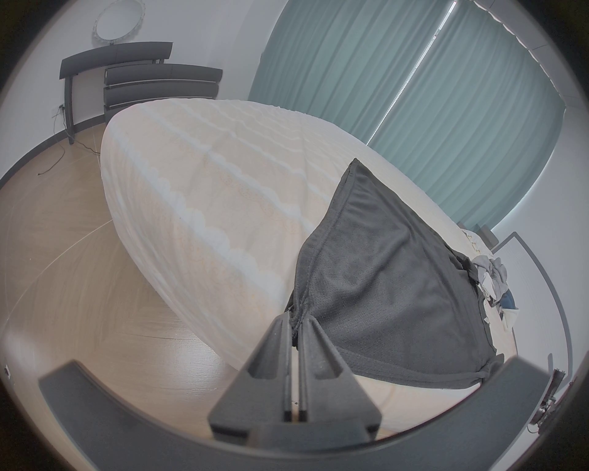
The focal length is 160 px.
Camera-to-spot at pixel (222,190) range in m? Just the number. -> 0.148
Camera-to-spot at pixel (340,106) range in m? Just the number. -> 1.310
Camera-to-spot at pixel (374,181) range in m? Just the number. -> 0.345
Camera-to-spot at pixel (390,301) range in m? Just the number. -> 0.155
